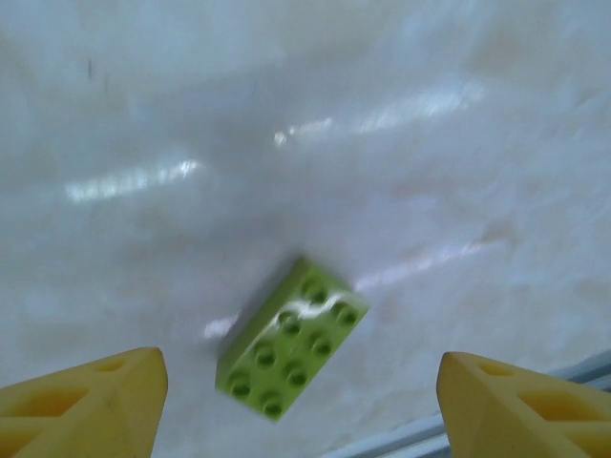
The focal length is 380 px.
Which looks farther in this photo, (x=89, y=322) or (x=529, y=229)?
(x=529, y=229)

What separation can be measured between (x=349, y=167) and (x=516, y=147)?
0.079 metres

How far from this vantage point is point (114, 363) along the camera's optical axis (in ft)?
0.267

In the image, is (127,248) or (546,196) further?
(546,196)

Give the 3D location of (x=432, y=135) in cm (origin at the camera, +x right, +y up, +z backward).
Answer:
(5.8, 4.2, -16.3)

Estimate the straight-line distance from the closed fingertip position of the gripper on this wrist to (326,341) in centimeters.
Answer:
6.1

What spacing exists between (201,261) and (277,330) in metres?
0.042

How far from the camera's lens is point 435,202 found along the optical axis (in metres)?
0.169

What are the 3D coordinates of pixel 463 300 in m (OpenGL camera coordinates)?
(0.080, -0.033, -0.181)

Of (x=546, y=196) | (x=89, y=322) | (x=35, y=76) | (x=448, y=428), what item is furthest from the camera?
(x=546, y=196)

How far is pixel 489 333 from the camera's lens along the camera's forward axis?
18.7cm

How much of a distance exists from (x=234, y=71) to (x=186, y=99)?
0.021 metres

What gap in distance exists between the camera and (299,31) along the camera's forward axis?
0.477 ft

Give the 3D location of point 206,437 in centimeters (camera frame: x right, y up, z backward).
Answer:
(-4.3, -9.6, -17.4)

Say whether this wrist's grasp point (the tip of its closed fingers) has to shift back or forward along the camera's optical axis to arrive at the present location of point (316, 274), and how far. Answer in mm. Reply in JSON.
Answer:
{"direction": "forward", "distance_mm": 56}

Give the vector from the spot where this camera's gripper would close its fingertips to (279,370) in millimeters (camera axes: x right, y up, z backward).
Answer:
(-9, -22, -60)

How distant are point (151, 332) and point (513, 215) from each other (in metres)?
0.173

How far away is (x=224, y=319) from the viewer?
0.537 feet

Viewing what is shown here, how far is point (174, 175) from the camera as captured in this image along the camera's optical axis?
14.9cm

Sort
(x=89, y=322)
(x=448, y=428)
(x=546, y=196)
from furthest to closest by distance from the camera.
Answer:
(x=546, y=196)
(x=89, y=322)
(x=448, y=428)

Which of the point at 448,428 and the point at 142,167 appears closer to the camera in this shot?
the point at 448,428

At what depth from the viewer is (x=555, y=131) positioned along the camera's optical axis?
17.1 centimetres

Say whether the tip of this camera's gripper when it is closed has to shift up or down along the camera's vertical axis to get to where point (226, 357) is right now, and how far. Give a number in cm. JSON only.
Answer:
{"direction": "down", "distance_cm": 1.9}

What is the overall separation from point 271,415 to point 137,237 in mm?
92

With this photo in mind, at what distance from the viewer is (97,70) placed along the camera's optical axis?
13.7 centimetres

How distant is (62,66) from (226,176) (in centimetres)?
7.0

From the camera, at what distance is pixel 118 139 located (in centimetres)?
14.3
